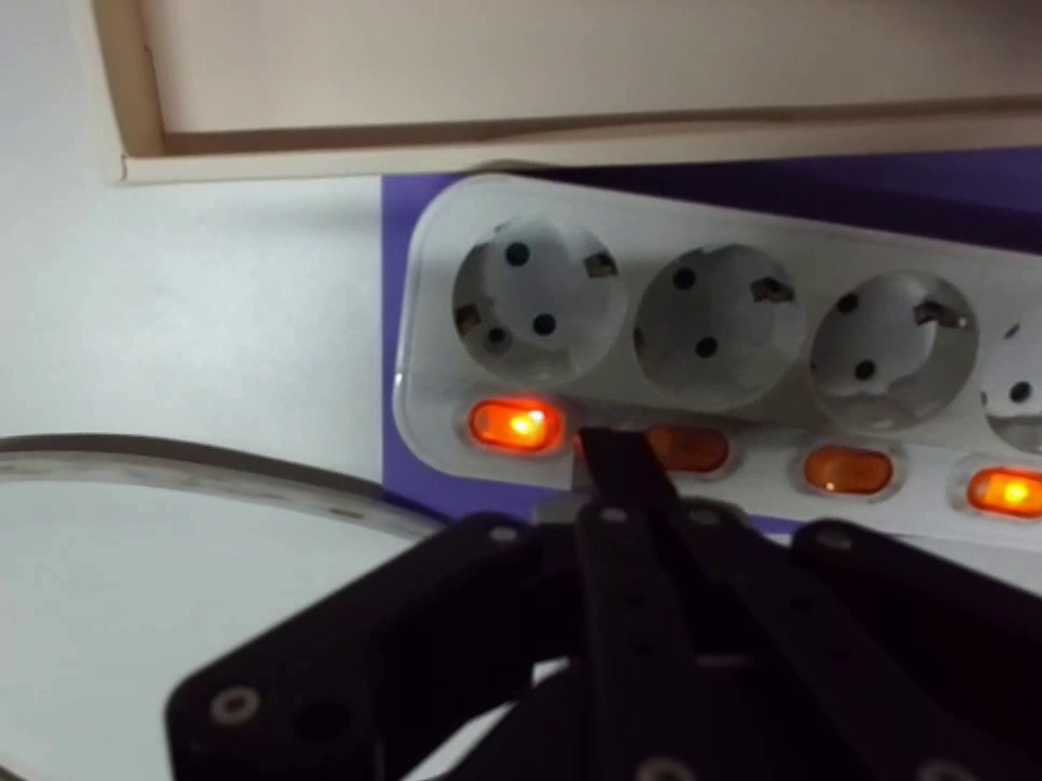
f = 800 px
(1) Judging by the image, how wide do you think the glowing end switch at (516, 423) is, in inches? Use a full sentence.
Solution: The width of the glowing end switch at (516, 423) is 0.6 in.
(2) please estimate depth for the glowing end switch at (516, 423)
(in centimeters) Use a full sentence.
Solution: The glowing end switch at (516, 423) is at a depth of 19.4 cm.
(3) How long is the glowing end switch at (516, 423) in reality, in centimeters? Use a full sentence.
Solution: In real life, the glowing end switch at (516, 423) is about 2.4 cm long.
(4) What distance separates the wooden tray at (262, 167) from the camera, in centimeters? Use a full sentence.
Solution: The depth of the wooden tray at (262, 167) is 19.5 cm.
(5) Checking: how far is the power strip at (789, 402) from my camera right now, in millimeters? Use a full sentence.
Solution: Relative to the camera, the power strip at (789, 402) sits at a depth of 191 mm.
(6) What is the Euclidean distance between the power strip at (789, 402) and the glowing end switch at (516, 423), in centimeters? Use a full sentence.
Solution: The actual distance between the power strip at (789, 402) and the glowing end switch at (516, 423) is close to 6.6 cm.
